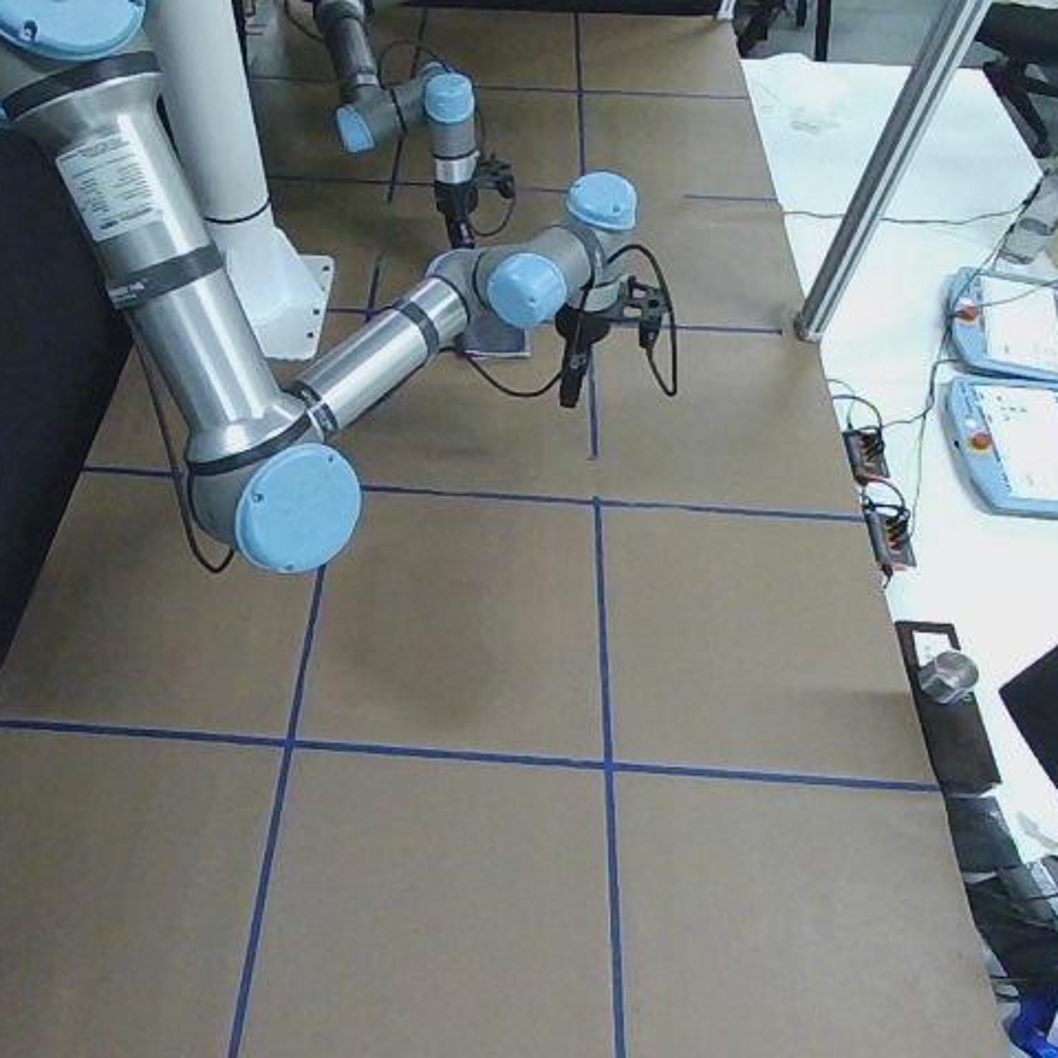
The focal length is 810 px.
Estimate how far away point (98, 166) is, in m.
0.585
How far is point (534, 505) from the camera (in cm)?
123.3
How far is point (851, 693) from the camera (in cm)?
106.0
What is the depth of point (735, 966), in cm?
88.2
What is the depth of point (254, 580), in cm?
115.3
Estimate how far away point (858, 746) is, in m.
1.022
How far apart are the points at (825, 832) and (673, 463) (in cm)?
56.2
